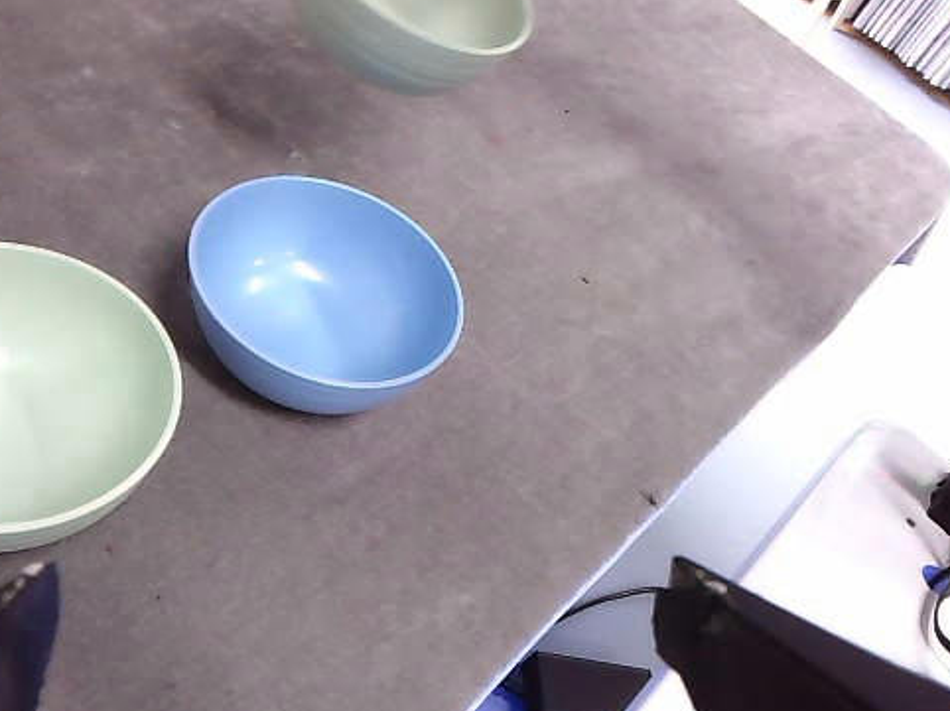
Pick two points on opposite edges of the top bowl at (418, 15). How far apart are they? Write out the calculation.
True size ~ 12.0 cm
Edge pixels: (300, 15), (531, 15)
Apparent size = 531 - 300 = 231 px
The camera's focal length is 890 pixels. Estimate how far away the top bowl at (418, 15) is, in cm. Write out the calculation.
Distance = focal length * true size / apparent size = 890 * 12.0 / 231 = 46.2 cm
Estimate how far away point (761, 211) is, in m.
0.69
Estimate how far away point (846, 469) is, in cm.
56.5
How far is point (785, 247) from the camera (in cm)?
66.9
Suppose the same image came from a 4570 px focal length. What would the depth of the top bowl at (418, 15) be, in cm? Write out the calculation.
Distance = focal length * true size / apparent size = 4570 * 12.0 / 231 = 237.4 cm
